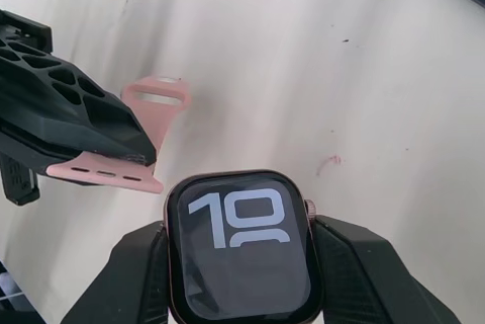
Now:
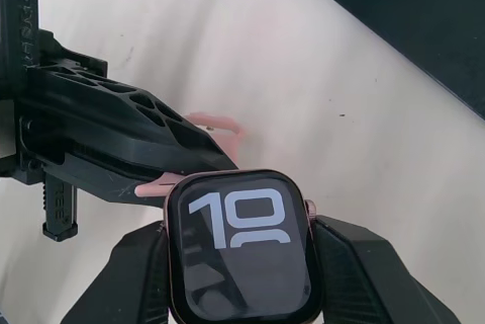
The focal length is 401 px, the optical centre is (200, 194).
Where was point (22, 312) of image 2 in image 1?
[26, 275]
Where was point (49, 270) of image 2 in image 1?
[47, 234]
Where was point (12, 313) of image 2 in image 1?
[18, 277]
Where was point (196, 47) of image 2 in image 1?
out of view
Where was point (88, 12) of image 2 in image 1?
out of view
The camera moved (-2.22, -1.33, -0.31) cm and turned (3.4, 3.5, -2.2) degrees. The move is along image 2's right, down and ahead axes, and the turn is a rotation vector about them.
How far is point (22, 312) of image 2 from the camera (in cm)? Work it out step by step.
Match in image 1: (26, 275)
Lens distortion: small
With the camera's turn undone = (26, 275) rotated by (-3.4, -3.5, 2.2) degrees = (-10, 295)
Disparity in x = -10 - 22 = -32 px
Pixels from centre = -10 - 200 = -210 px
Depth = (focal length · move right - pixels from centre · move ahead) / disparity = (401 · (-2.22) - (-210) · (-0.31)) / (-32) = (-890.22 - 65.1) / (-32) = -955.32 / (-32) = 29.9 cm
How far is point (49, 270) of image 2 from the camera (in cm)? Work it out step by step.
Match in image 1: (47, 234)
Lens distortion: small
With the camera's turn undone = (47, 234) rotated by (-3.4, -3.5, 2.2) degrees = (15, 253)
Disparity in x = 15 - 49 = -34 px
Pixels from centre = 15 - 200 = -185 px
Depth = (focal length · move right - pixels from centre · move ahead) / disparity = (401 · (-2.22) - (-185) · (-0.31)) / (-34) = (-890.22 - 57.35) / (-34) = -947.57 / (-34) = 27.9 cm
